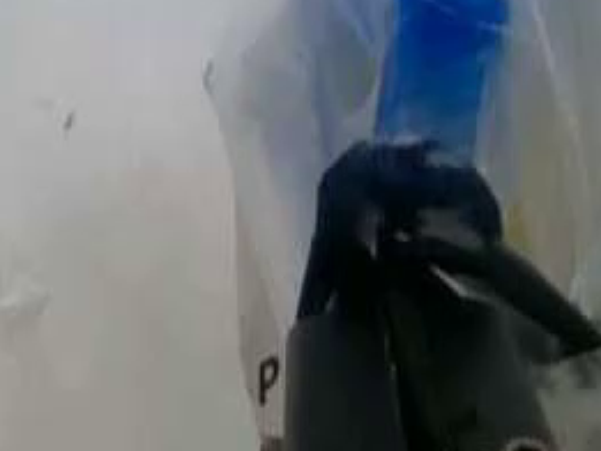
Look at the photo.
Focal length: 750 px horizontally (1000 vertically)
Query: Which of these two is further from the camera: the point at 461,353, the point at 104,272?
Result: The point at 104,272 sits farther back.
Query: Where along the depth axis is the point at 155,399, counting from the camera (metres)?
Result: Its depth is about 0.467 m.
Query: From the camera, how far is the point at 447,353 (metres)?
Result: About 0.116 m.
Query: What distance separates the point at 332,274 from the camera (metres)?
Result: Close to 0.133 m.
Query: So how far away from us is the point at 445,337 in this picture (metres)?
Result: 0.119 m, roughly.
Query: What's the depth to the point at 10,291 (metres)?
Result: About 0.517 m.
